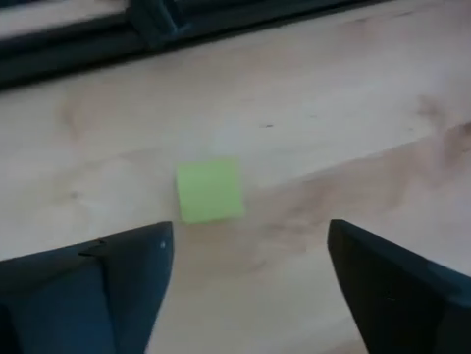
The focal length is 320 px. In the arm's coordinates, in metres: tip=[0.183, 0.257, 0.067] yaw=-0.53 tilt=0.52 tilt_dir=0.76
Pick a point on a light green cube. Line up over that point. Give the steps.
Light green cube: pixel (211, 192)
Spot straight below the gripper: (220, 232)
Error right in the picture: about -0.009 m
Error up in the picture: about 0.019 m
Picture right, in the arm's axes = (cos(yaw), sin(yaw)) = (cos(-0.53), sin(-0.53)) = (0.863, -0.506)
Picture up, in the arm's axes = (-sin(yaw), cos(yaw)) = (0.506, 0.863)
Move = error right * picture right + error up * picture up = -0.009 * (0.863, -0.506) + 0.019 * (0.506, 0.863) = (0.002, 0.021) m
New position = tip + move = (0.183, 0.257) + (0.002, 0.021) = (0.185, 0.278) m
Length of the move = sqrt(0.002^2 + 0.021^2) = 0.021 m
Lined up already (within 0.02 m)? 0.021 >= 0.02, so no
